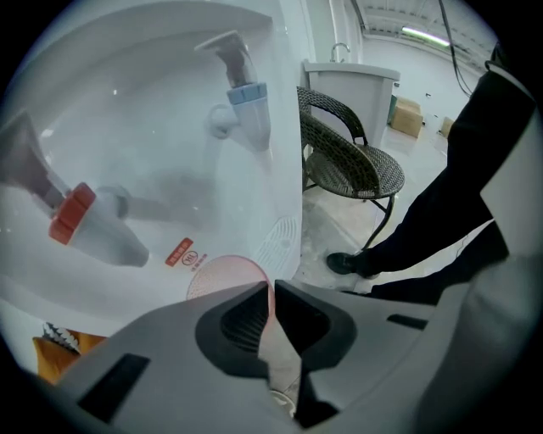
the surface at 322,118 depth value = 65.9cm.
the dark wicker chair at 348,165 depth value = 26.3cm.
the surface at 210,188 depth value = 11.2cm.
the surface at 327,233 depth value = 72.0cm.
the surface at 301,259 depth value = 66.4cm.
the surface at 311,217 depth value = 80.2cm.
